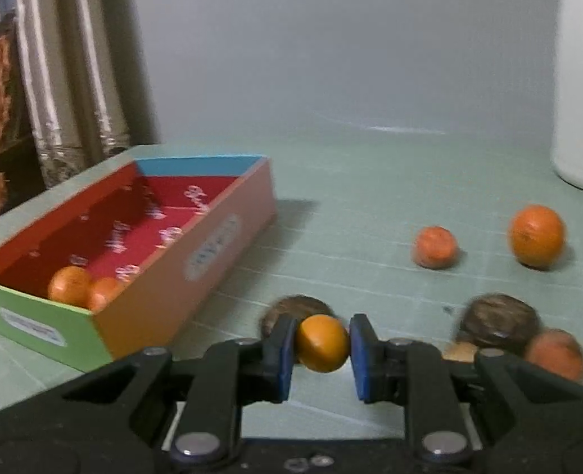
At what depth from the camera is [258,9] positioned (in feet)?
1.90

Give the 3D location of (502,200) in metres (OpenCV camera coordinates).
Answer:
(0.200, -0.034, 0.361)

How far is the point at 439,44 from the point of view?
18.64 inches

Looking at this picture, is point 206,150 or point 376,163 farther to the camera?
point 206,150

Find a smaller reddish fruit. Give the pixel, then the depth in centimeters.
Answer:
(435, 246), 27.9 centimeters

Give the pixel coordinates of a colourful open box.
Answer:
(198, 231)

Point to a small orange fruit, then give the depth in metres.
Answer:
(323, 341), 0.122 metres

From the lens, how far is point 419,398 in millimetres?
71

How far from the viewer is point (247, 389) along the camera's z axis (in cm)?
9.7

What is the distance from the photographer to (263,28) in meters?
0.59

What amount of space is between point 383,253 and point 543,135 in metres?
0.32

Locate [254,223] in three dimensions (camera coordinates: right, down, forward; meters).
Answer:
(-0.032, -0.011, 0.364)

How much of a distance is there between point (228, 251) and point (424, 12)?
1.297 ft

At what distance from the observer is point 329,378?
21.4cm

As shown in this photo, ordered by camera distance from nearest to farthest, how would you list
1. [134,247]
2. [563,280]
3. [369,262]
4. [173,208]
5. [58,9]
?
[563,280], [369,262], [134,247], [173,208], [58,9]

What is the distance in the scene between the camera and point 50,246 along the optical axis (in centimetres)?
33.7

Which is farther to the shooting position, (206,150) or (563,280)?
(206,150)

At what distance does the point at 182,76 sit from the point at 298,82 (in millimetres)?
247

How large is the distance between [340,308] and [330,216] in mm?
136

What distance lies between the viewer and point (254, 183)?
0.36 metres
